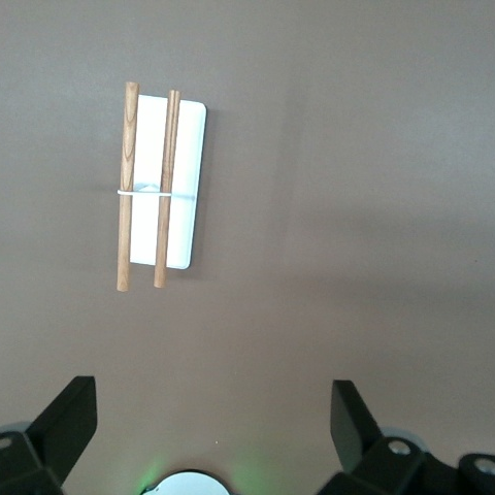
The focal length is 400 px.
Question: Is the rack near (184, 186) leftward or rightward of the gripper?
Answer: Left for the rack near (184, 186).

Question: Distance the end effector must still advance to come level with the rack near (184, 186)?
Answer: The rack near (184, 186) is 415 millimetres ahead.

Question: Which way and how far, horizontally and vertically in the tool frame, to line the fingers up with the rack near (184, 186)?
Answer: It's 69 millimetres left and 120 millimetres up in the gripper's frame.

